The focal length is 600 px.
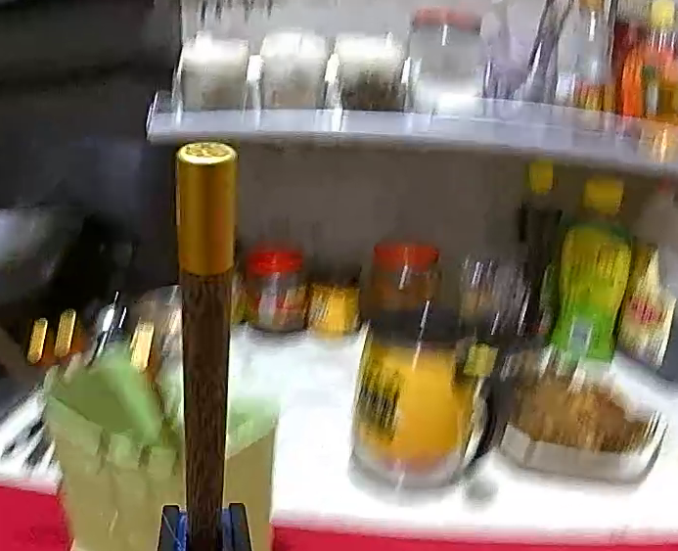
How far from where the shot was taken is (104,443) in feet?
0.99

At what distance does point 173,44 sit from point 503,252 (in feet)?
1.69

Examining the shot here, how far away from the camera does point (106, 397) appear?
376 millimetres

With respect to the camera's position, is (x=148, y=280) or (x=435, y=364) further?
(x=148, y=280)

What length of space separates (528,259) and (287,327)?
33.4cm

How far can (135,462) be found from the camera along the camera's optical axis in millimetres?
288

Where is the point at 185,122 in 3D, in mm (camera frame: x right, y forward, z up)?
(-167, 660, 178)

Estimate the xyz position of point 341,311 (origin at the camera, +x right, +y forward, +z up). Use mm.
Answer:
(4, 796, -47)

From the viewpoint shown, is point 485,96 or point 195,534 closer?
point 195,534

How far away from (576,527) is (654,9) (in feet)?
2.02

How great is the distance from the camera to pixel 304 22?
2.478 ft

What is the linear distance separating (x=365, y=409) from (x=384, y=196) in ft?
1.32

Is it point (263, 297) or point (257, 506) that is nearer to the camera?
point (257, 506)

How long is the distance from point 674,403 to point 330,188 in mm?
535

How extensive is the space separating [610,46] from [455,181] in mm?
286

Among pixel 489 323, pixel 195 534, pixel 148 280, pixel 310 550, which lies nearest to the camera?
pixel 195 534

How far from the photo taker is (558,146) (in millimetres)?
652

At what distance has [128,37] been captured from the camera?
731 mm

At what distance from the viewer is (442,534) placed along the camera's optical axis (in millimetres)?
428

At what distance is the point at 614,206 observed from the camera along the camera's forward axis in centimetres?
73.3

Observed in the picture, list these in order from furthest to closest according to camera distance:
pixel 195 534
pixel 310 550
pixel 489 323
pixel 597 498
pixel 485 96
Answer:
pixel 489 323
pixel 485 96
pixel 597 498
pixel 310 550
pixel 195 534

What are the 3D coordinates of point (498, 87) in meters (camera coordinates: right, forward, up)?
(0.197, 0.682, 0.225)

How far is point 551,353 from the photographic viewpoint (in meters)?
0.80
